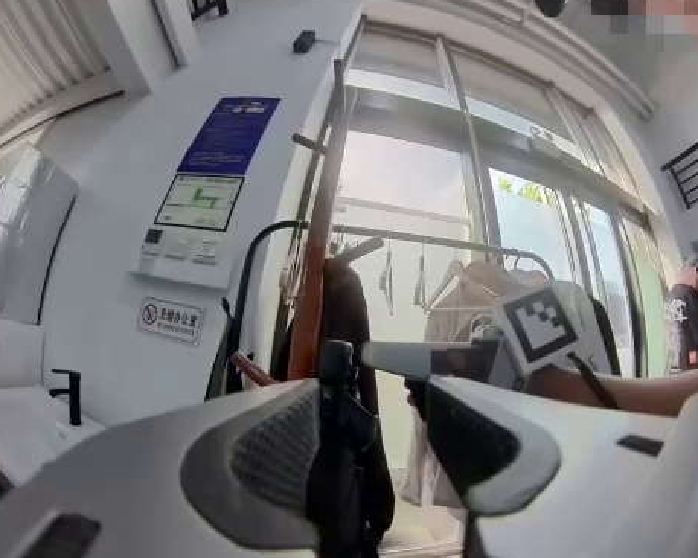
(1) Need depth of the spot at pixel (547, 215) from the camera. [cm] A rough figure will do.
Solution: From the lens, the spot at pixel (547, 215) is about 126 cm away.
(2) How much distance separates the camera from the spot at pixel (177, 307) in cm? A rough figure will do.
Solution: The depth at the spot at pixel (177, 307) is 65 cm.
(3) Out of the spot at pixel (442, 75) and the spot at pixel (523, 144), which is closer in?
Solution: Between the spot at pixel (523, 144) and the spot at pixel (442, 75), the nearer to the camera turns out to be the spot at pixel (523, 144).
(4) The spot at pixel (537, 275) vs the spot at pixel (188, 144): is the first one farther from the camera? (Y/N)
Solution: N.
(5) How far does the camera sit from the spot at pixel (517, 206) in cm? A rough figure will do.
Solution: Measured from the camera, the spot at pixel (517, 206) is 125 cm away.
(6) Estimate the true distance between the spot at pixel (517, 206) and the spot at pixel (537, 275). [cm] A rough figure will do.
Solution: The distance of the spot at pixel (517, 206) from the spot at pixel (537, 275) is about 94 cm.
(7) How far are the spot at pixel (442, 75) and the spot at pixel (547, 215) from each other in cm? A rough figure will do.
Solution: As the crow flies, the spot at pixel (442, 75) to the spot at pixel (547, 215) is 165 cm.
